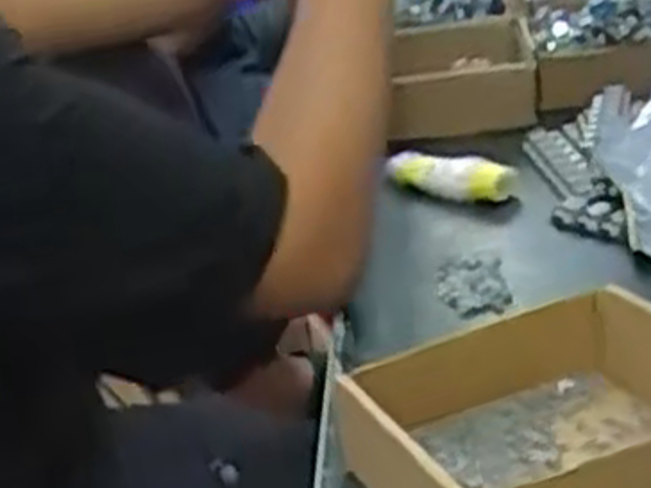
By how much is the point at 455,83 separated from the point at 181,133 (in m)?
0.426

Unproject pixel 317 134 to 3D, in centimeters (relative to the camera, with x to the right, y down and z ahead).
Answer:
(-0.5, -6.5, 77.5)

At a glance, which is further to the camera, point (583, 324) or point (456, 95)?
point (456, 95)

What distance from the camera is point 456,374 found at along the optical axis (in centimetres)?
67.6

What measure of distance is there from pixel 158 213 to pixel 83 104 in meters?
0.079

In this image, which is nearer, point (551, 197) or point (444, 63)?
point (551, 197)

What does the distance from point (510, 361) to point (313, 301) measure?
0.555 ft

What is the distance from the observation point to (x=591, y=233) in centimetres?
90.4

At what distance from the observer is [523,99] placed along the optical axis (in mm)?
1140

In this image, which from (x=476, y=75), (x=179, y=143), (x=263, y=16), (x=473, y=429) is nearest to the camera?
(x=473, y=429)

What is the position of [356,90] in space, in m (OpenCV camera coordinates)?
(0.019, -0.092, 0.775)

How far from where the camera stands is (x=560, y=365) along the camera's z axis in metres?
0.689

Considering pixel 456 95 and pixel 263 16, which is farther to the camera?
pixel 263 16

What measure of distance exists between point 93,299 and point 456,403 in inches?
9.53

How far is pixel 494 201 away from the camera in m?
0.980

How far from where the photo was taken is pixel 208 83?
202.7 cm

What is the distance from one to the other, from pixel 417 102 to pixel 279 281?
0.389m

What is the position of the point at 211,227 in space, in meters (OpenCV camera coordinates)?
(-0.069, -0.010, 0.784)

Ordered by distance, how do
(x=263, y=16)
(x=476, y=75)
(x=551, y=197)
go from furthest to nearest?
(x=263, y=16), (x=476, y=75), (x=551, y=197)

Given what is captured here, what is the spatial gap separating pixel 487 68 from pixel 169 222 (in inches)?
17.88

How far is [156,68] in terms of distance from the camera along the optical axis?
1.194 meters

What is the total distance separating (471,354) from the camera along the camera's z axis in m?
0.676

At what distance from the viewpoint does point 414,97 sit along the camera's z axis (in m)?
1.132
